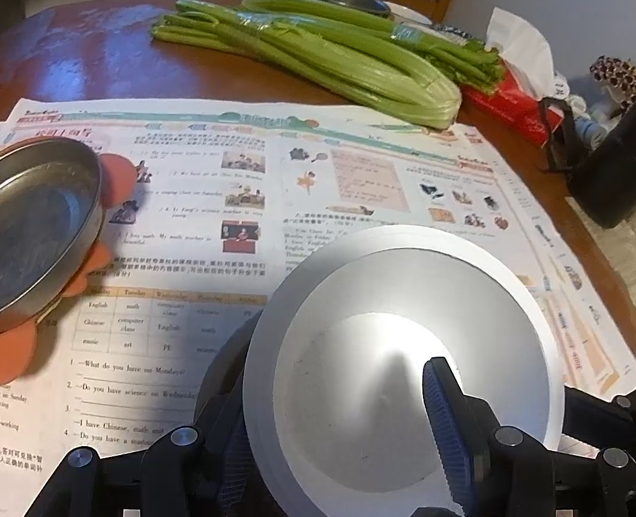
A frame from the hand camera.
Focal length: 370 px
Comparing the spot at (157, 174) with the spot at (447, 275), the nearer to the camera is the spot at (447, 275).
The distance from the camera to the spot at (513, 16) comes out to 40.7 centimeters.
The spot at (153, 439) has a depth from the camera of 15.2 centimeters.
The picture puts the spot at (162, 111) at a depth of 29.8 centimeters.
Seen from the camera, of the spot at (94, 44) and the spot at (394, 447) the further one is the spot at (94, 44).
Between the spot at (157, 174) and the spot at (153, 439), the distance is 18.4 centimeters.
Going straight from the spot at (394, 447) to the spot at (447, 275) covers 6.8 centimeters.
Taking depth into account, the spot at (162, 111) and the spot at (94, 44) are 22.6 centimeters apart.
